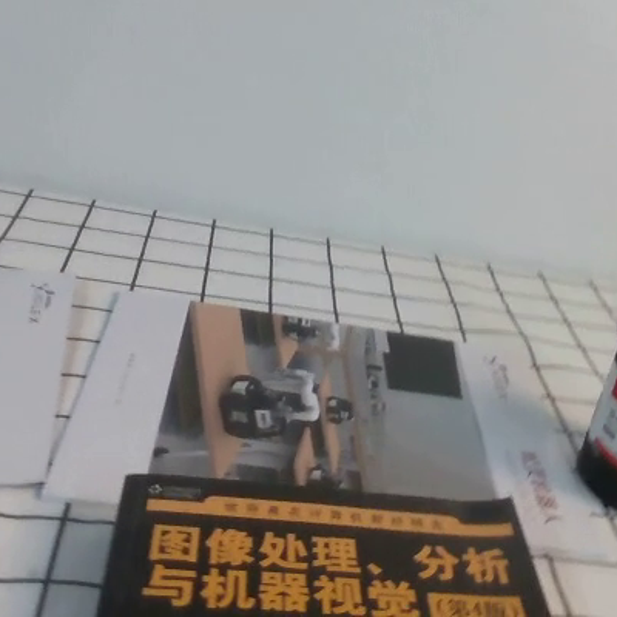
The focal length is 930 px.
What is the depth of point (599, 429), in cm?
52.8
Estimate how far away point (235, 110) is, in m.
0.717
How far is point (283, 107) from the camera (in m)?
0.719
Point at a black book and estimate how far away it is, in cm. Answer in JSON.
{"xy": [202, 546], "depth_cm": 39.6}
